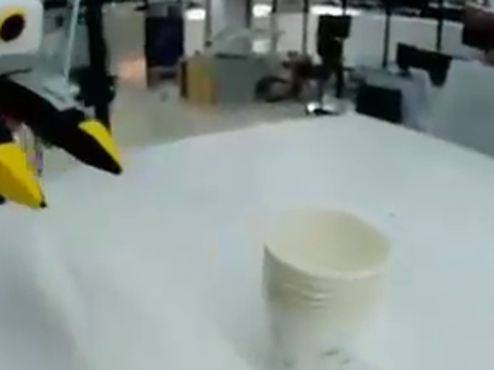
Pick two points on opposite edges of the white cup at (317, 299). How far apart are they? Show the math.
Real span: about 6.2 cm
Edges: (265, 299), (377, 299)
Apparent span = 377 - 265 = 112 px
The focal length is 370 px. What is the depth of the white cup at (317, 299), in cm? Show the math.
Depth = focal length * real span / apparent span = 370 * 6.2 / 112 = 20.5 cm
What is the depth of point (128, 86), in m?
5.499
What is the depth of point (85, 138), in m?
0.238
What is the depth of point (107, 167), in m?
0.243
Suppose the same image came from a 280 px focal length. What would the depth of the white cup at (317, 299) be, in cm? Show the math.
Depth = focal length * real span / apparent span = 280 * 6.2 / 112 = 15.5 cm
